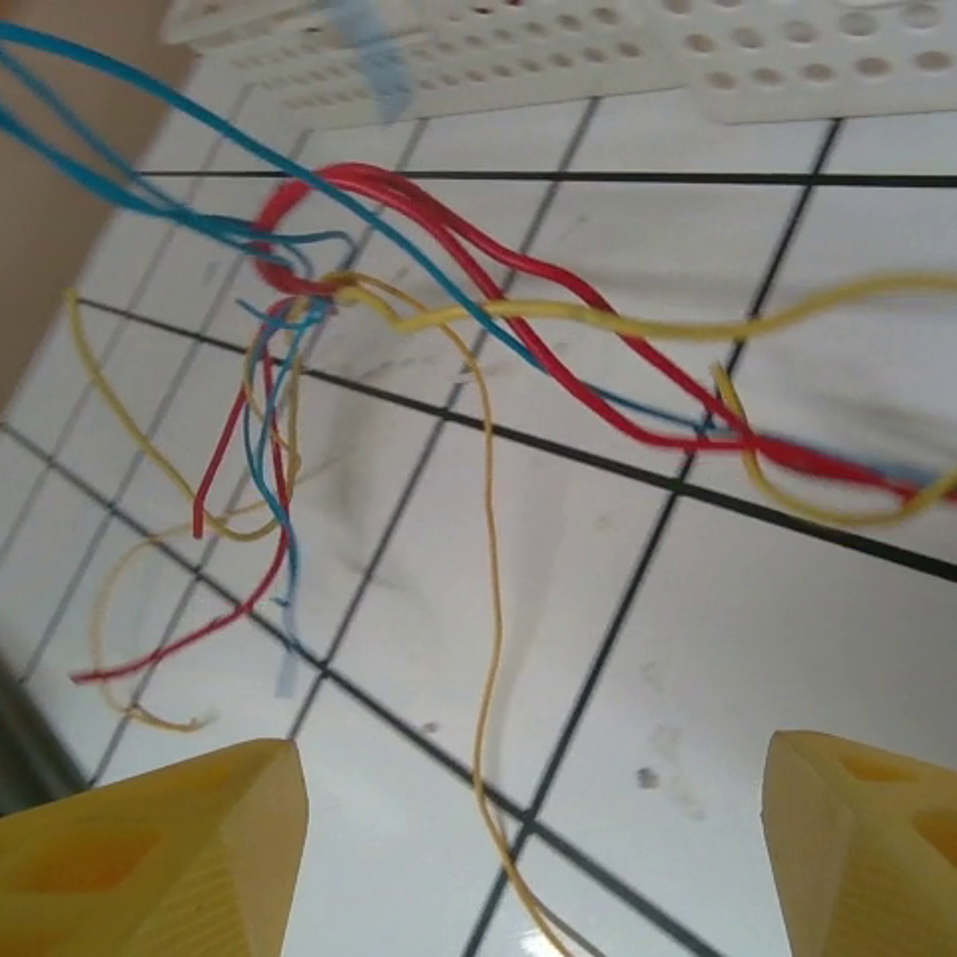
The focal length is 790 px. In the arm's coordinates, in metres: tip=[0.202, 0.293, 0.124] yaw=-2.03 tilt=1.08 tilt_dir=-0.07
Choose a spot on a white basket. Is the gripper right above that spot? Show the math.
White basket: pixel (758, 60)
Going straight down, the gripper lands at: (820, 833)
Offset right in the image ~ 0.033 m (measured parallel to the ground, though from here the point appears left of the landing spot)
Offset up in the image ~ 0.191 m
Image right, in the arm's axes = (cos(yaw), sin(yaw)) = (cos(-2.03), sin(-2.03)) = (-0.443, -0.896)
Image up, in the arm's axes = (-sin(yaw), cos(yaw)) = (0.896, -0.443)
Move = offset right * image right + offset up * image up = 0.033 * (-0.443, -0.896) + 0.191 * (0.896, -0.443) = (0.157, -0.114) m
Goal = tip + move = (0.202, 0.293) + (0.157, -0.114) = (0.359, 0.179) m
Length of the move = sqrt(0.157**2 + (-0.114)**2) = 0.194 m
Lined up (within 0.02 m)? 0.194 >= 0.02, so no
